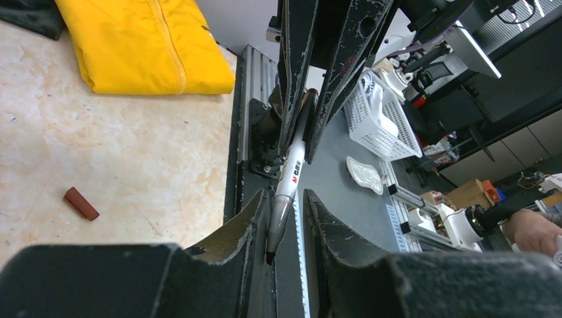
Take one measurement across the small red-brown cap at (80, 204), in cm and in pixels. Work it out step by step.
Real size ≈ 4.2 cm
Edges: (67, 191), (95, 219)
Size in pixels = √((95 − 67)² + (219 − 191)²) = 40 px
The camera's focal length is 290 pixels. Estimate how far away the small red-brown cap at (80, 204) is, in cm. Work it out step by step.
Distance from the camera = focal length × real size ÷ size in pixels = 290 × 4.2 ÷ 40 = 30.4 cm
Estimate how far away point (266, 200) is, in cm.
12.9
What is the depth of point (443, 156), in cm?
403.9
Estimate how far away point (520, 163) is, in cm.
399.1
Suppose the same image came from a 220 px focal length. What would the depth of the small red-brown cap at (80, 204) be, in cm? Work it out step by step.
Distance from the camera = focal length × real size ÷ size in pixels = 220 × 4.2 ÷ 40 = 23.1 cm
